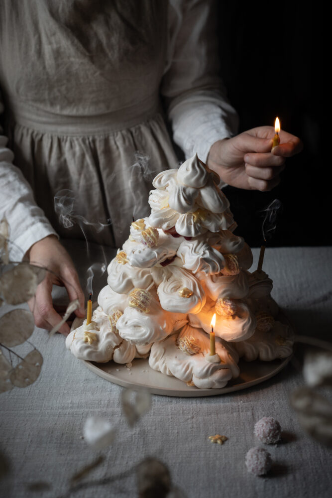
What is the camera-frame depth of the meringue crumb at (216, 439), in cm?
69.3
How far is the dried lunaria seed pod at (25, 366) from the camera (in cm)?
52.5
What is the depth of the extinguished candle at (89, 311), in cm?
83.3
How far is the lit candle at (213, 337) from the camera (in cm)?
75.0
